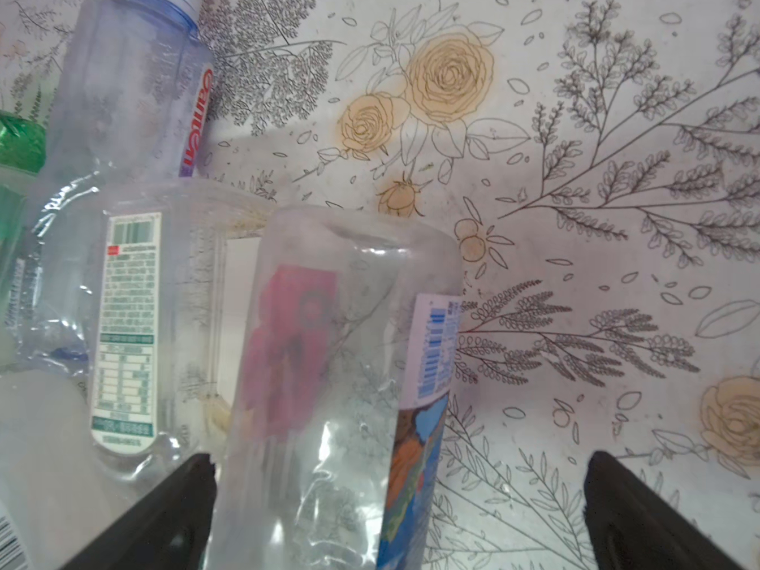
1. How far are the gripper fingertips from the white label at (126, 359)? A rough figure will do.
4 in, roughly.
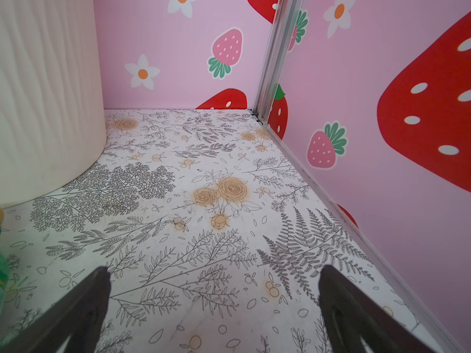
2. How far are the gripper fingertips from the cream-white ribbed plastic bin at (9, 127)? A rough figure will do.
8 in, roughly.
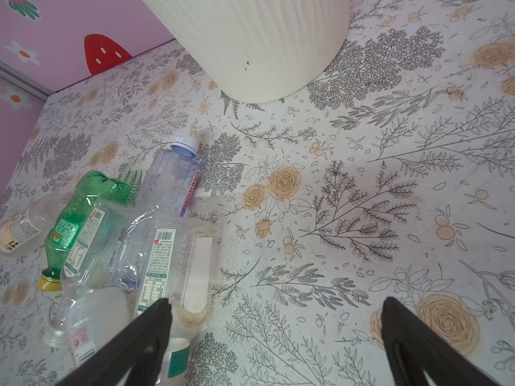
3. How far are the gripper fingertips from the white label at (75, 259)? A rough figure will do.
11 in, roughly.
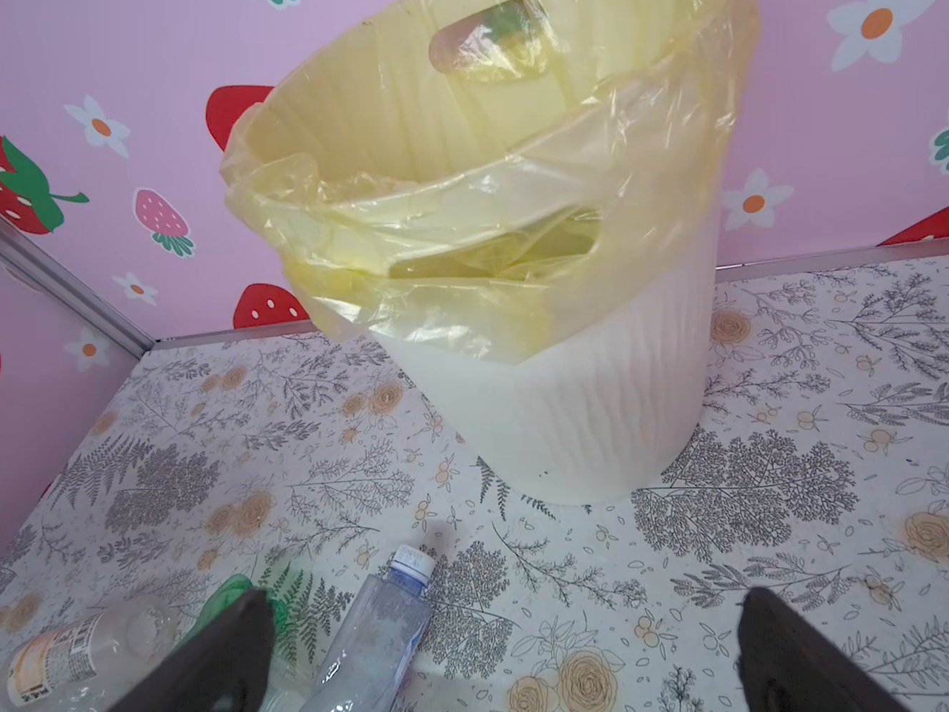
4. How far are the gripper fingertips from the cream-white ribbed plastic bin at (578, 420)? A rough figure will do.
8 in, roughly.
